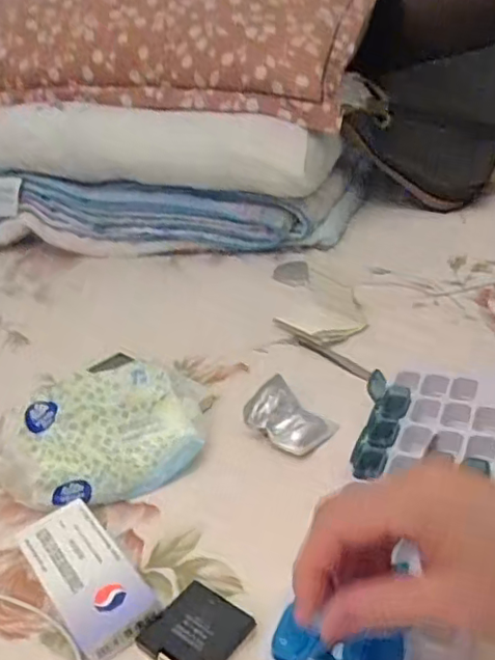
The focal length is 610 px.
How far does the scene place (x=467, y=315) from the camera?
594 millimetres

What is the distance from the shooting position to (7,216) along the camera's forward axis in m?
0.879

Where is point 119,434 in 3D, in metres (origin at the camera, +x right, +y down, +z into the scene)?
(-0.095, 0.080, 0.467)

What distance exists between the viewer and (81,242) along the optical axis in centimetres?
85.1

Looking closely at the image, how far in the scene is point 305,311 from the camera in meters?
0.632

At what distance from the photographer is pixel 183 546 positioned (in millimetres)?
387

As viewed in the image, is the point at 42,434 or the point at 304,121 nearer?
the point at 42,434

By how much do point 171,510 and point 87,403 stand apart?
0.114 m

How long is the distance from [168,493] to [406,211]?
55.9cm

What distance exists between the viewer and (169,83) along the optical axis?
840 mm

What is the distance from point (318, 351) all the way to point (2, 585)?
32.2 centimetres

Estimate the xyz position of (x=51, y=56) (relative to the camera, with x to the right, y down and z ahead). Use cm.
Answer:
(-26.4, -37.0, 91.4)

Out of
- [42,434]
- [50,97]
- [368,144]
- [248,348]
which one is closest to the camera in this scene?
[42,434]

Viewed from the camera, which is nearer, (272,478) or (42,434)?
(272,478)

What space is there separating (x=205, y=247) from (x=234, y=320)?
0.177 metres

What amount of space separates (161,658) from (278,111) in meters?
0.633

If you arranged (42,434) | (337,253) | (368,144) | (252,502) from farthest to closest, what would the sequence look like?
1. (368,144)
2. (337,253)
3. (42,434)
4. (252,502)

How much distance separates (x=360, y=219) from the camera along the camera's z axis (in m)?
0.823

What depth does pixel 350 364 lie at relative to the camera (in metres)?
0.553

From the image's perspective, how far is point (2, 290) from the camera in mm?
798

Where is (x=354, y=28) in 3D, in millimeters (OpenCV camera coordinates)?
(146, -399, 854)

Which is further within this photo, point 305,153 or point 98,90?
point 98,90

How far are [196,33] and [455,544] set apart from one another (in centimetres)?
77.3
